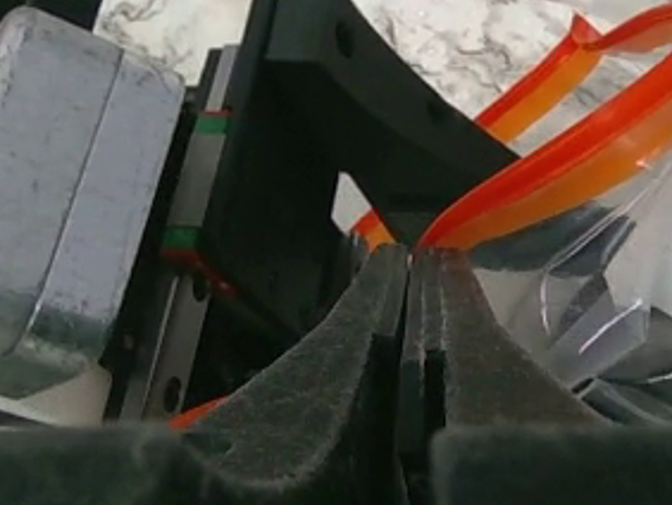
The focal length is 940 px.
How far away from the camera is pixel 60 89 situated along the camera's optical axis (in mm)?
117

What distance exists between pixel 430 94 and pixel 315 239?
4.0cm

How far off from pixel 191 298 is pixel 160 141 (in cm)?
5.5

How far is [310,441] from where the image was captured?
76 millimetres

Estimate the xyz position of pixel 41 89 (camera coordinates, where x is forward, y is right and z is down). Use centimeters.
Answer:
(11.5, -3.5, -2.0)

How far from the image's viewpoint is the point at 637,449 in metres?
0.034

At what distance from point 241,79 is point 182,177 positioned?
0.85 inches

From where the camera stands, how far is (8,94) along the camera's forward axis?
11.3 centimetres

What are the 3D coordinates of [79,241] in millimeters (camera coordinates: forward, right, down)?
(116, -30, -2)

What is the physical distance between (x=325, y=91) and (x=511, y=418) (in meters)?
0.114

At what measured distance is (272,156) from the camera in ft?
0.609

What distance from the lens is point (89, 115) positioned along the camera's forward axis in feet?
0.389

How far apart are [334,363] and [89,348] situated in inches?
1.40

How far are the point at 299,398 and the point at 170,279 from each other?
3.49 inches

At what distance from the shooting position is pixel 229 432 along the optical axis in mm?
80

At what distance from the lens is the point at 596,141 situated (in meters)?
0.135

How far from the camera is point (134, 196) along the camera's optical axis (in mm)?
120

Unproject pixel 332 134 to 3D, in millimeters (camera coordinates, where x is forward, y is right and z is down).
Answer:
(198, -1, -25)
